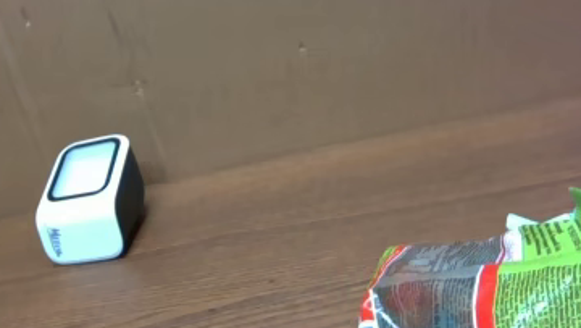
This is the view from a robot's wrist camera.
**Pick the nearer of the spot at <96, 233> and the spot at <425, 293>.**
The spot at <425, 293>

**Which sits further from the lens, the spot at <7, 214> or the spot at <20, 302>?**
The spot at <7, 214>

**Which one is more distant from the lens: the spot at <554, 193> or the spot at <380, 52>?**
The spot at <380, 52>

